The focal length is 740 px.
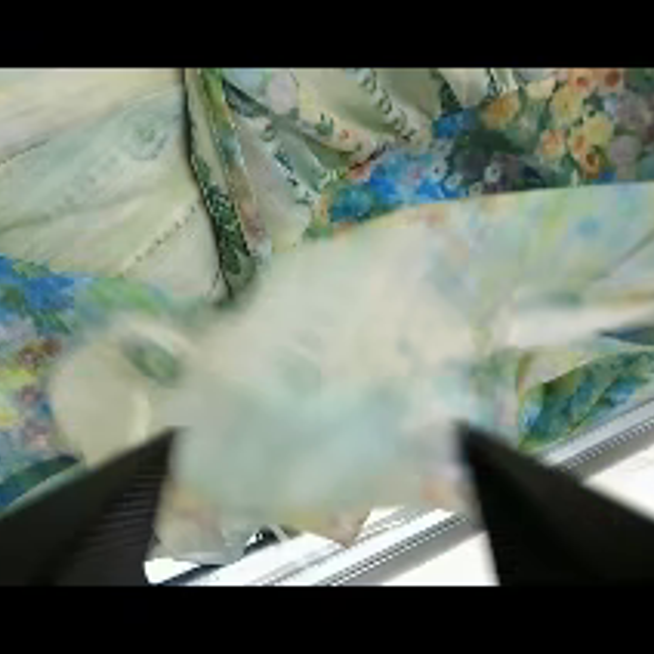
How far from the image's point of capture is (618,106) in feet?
1.232

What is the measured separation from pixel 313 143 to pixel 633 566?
244 mm

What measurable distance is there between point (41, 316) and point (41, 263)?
0.82 inches

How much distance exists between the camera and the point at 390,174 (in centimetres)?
32.6

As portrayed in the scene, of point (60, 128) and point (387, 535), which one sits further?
point (387, 535)

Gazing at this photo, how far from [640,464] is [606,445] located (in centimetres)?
2.8

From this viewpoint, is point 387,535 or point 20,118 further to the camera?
point 387,535

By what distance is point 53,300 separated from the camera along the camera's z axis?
249 mm

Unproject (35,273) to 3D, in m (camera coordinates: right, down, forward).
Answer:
(-0.099, -0.018, 0.249)

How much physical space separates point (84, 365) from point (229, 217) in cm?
7.6

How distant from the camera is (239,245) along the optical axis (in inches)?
11.07

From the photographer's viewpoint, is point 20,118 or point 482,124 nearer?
point 20,118

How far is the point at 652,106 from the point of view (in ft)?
1.263

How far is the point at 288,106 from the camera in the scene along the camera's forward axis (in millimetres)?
287

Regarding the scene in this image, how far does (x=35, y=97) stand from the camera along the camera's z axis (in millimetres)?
253

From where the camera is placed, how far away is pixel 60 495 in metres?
0.094

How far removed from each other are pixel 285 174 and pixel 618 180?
190mm

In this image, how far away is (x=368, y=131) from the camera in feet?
1.029

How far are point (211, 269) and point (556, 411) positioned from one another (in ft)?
0.703

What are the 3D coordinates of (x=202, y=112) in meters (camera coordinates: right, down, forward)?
(-0.046, -0.079, 0.271)

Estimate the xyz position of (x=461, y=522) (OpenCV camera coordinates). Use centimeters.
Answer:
(7.1, 10.4, 39.3)
